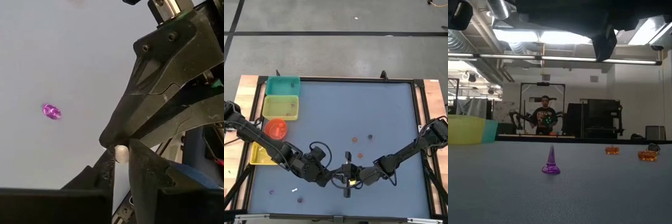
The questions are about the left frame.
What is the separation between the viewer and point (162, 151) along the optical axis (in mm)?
359

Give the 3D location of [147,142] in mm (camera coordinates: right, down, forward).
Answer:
(20, 17, 115)

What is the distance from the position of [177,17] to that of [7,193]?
0.124m

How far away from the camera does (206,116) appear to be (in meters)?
0.123

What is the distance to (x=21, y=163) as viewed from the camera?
8.32 inches

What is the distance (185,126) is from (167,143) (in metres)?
0.261

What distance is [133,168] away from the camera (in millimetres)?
83

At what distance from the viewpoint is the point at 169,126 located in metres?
0.117

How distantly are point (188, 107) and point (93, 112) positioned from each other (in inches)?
6.71

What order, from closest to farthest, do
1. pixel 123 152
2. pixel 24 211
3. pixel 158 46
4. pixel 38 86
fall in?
pixel 24 211
pixel 123 152
pixel 158 46
pixel 38 86

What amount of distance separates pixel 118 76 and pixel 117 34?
6.4 cm

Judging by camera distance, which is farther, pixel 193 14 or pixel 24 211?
pixel 193 14

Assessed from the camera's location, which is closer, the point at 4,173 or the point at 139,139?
the point at 139,139

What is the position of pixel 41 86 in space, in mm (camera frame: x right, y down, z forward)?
(-82, -29, 228)

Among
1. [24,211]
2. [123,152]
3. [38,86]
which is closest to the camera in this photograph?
[24,211]

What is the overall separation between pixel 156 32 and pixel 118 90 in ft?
0.587

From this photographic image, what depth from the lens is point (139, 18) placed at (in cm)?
33.8

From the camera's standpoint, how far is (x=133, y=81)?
0.432 ft

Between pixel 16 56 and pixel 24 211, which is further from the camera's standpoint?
pixel 16 56

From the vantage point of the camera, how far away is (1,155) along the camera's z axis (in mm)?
198

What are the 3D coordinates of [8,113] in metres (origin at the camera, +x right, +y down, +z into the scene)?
(-0.110, 0.001, 0.204)

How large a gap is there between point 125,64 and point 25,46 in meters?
0.151

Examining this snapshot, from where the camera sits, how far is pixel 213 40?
10.6 centimetres
